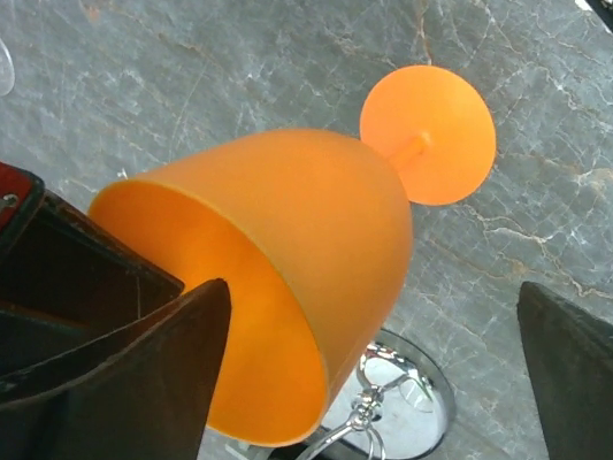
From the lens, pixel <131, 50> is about 42 cm away.
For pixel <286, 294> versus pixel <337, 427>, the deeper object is pixel <337, 427>.
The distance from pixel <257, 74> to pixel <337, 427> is 31 cm.
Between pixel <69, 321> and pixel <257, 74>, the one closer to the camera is pixel <69, 321>.
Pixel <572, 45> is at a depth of 26 cm.
